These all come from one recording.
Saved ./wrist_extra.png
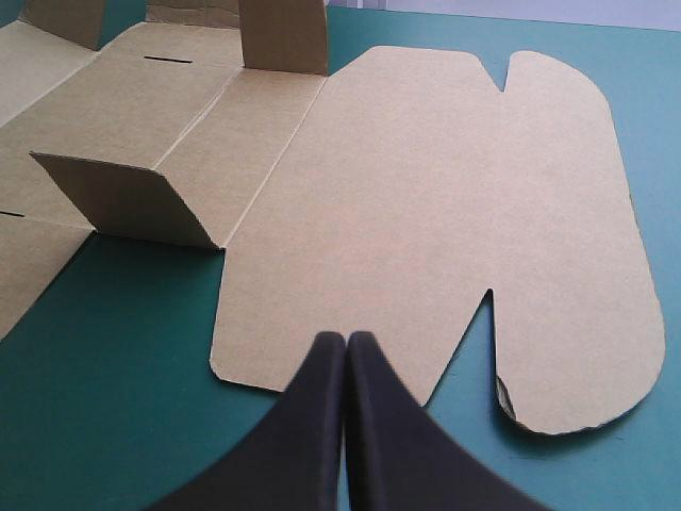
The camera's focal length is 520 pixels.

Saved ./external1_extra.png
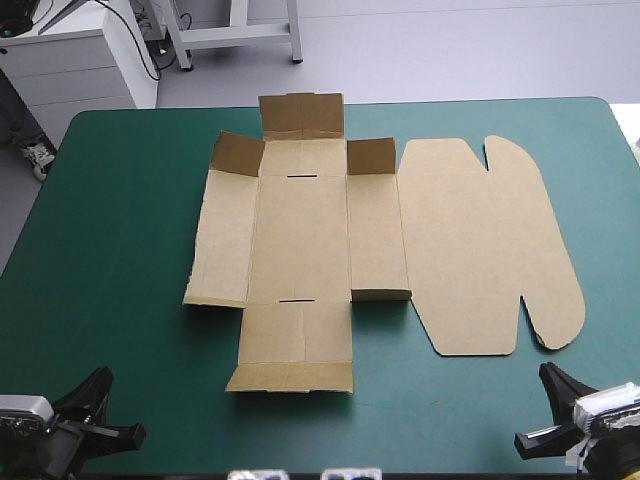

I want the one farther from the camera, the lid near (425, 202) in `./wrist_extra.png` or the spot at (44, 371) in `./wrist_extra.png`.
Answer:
The lid near (425, 202) in `./wrist_extra.png`
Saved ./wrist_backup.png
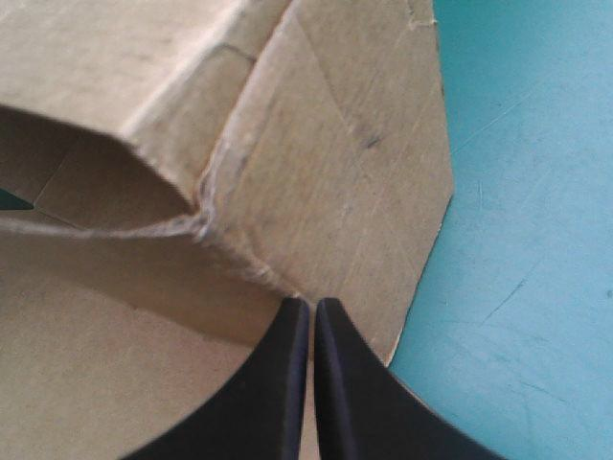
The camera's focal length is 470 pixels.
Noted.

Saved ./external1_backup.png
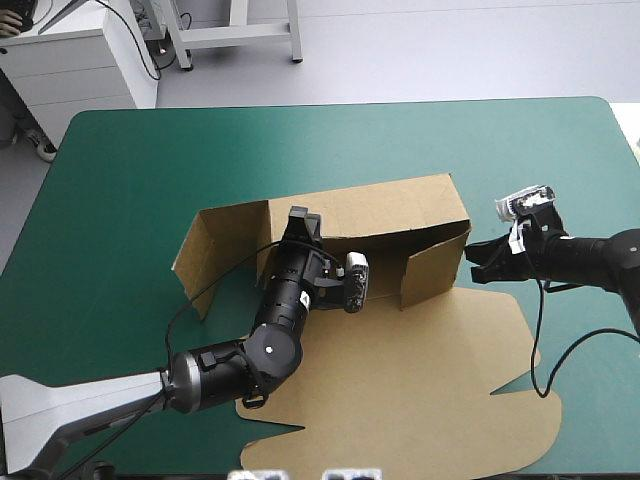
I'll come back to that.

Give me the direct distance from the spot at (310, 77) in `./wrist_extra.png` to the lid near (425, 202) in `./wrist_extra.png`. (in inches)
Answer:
Approximately 8.7 in
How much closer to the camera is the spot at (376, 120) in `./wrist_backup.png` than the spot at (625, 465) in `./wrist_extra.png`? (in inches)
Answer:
4.5 in
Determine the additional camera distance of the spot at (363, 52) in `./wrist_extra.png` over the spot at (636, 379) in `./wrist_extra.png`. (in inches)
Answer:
Approximately 12.7 in
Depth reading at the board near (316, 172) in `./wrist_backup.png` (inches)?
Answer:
Approximately 4.7 in
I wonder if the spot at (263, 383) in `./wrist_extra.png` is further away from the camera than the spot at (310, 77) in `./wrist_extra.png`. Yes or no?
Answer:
No
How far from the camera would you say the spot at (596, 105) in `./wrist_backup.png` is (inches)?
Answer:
Approximately 10.2 in
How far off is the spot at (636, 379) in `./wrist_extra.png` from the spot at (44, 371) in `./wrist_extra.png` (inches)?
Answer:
Approximately 12.8 in
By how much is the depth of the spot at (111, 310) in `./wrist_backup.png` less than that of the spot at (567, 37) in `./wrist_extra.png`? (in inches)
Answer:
13.2 in
